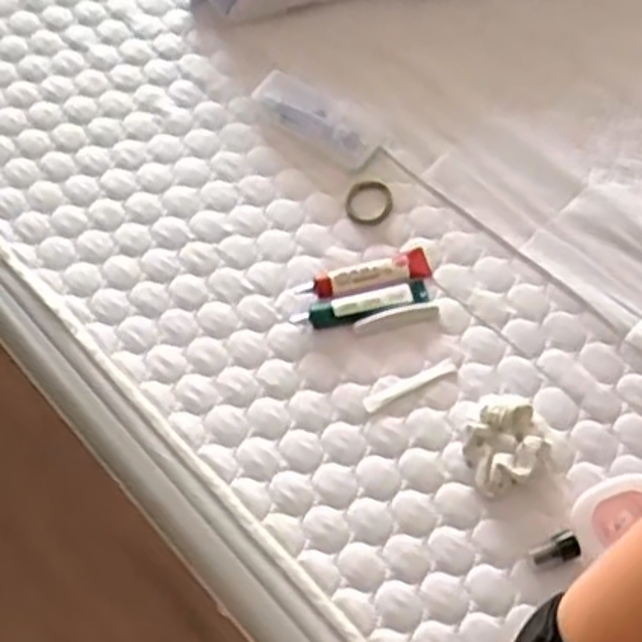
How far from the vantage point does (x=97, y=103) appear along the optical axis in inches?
38.70

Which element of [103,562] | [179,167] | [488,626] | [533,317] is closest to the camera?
[103,562]

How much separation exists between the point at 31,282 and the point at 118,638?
0.484 metres

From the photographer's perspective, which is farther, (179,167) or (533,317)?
(179,167)

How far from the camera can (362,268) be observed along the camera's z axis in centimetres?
84.7

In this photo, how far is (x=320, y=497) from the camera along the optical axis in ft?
2.498

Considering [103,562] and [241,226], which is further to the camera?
[241,226]

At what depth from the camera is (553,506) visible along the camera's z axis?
741mm

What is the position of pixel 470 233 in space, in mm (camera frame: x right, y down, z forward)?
(139, -81, 855)

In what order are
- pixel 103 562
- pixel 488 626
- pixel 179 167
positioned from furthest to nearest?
pixel 179 167, pixel 488 626, pixel 103 562

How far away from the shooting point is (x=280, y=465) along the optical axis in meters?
0.780

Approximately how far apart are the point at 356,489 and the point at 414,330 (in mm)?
150

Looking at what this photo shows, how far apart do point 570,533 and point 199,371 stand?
1.137 ft

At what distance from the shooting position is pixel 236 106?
0.956 metres

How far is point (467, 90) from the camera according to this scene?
94.4cm

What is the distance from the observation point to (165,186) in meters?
0.923

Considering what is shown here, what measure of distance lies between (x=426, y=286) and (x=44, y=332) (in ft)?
1.160

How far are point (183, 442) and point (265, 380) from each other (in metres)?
0.087

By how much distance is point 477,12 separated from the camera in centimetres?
102.3

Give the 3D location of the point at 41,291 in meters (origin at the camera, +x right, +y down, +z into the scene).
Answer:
(-0.263, -0.028, 0.887)

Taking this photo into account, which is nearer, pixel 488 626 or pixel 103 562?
pixel 103 562

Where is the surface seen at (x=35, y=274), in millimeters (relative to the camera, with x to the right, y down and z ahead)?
(-271, -44, 896)

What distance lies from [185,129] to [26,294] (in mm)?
229
